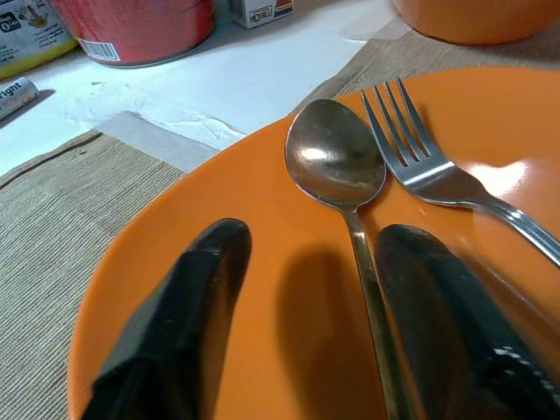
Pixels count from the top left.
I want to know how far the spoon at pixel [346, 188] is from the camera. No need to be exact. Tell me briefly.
Estimated at 14cm.
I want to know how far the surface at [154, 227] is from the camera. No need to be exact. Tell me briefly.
Estimated at 13cm.
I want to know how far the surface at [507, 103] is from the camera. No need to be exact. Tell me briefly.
Estimated at 16cm.
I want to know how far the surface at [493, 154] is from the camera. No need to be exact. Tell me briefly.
Estimated at 15cm.
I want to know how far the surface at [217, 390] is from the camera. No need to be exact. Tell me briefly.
Estimated at 8cm.
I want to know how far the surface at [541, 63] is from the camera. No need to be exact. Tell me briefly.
Estimated at 20cm.
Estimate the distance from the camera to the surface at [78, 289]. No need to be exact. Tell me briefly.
13cm or so.
